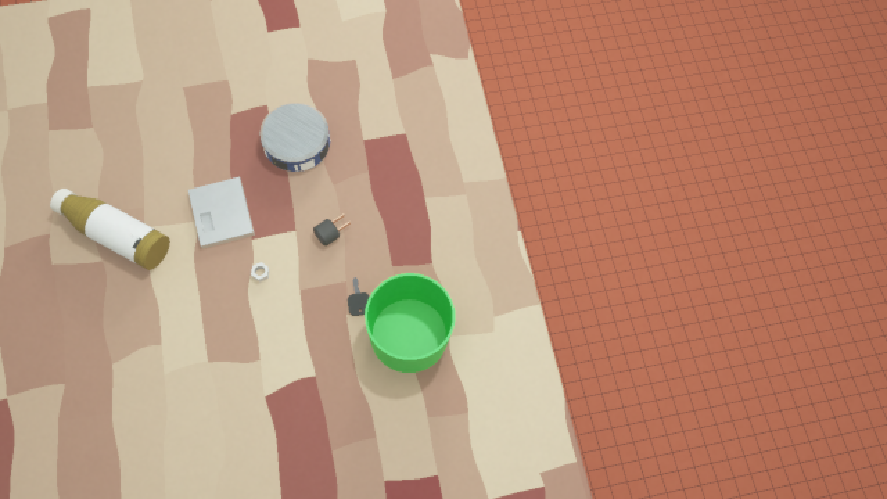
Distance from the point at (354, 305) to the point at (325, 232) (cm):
9.6 cm
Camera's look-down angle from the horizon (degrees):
68°
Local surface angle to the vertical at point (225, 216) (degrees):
90°
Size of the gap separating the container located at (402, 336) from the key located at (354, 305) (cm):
0.8 cm
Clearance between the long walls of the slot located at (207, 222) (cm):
1.3 cm
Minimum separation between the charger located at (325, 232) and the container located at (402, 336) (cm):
10.1 cm
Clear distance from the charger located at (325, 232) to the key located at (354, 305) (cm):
5.2 cm
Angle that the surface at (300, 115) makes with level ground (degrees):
0°
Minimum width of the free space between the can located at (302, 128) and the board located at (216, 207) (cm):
4.3 cm
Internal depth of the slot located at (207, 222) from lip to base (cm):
0.7 cm
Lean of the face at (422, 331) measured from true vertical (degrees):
90°
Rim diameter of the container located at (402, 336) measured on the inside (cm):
9.3 cm
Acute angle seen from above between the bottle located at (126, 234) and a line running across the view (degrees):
28°
